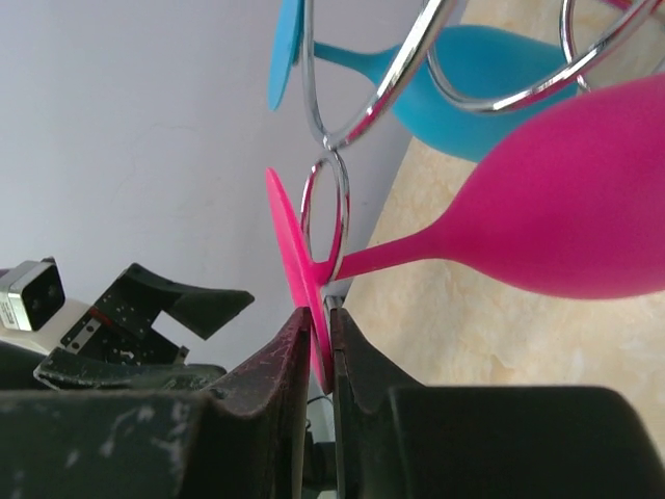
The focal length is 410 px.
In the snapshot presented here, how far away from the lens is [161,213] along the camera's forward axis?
62.6 cm

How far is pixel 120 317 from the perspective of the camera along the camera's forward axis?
0.353 m

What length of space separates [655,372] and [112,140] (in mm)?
620

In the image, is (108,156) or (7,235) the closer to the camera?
(108,156)

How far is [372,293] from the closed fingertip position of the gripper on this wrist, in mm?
477

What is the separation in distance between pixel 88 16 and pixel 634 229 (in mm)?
567

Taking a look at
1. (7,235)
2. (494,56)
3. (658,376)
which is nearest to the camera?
(494,56)

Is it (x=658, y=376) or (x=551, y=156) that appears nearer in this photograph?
(x=551, y=156)

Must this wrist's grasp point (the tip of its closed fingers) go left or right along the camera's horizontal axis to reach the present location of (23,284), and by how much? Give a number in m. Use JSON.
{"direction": "left", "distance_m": 0.222}

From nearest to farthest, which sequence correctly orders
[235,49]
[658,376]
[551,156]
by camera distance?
[551,156] → [658,376] → [235,49]

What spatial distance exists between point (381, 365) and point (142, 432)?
0.064 m

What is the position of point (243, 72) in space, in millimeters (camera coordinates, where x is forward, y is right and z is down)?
(529, -116, -236)

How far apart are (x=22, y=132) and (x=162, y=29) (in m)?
0.227

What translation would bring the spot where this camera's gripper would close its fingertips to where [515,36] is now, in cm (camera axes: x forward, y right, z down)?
(8.2, 10.9, -14.4)

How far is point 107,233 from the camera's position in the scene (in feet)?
2.052

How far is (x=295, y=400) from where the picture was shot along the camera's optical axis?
0.089m

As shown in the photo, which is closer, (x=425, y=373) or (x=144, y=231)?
(x=425, y=373)

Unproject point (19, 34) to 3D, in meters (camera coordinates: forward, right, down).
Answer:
(0.456, -0.354, -0.247)

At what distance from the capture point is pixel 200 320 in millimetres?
389

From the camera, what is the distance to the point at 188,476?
3.1cm

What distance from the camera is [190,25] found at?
0.486m

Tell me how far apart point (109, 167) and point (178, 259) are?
183 mm

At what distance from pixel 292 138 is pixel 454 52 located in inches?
15.83

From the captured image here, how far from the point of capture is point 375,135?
59.6 centimetres

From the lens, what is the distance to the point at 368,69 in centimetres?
23.5

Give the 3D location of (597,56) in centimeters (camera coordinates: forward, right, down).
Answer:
(12.6, 8.3, -6.1)

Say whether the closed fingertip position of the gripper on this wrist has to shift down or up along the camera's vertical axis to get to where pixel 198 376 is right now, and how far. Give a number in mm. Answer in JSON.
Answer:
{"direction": "down", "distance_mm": 66}
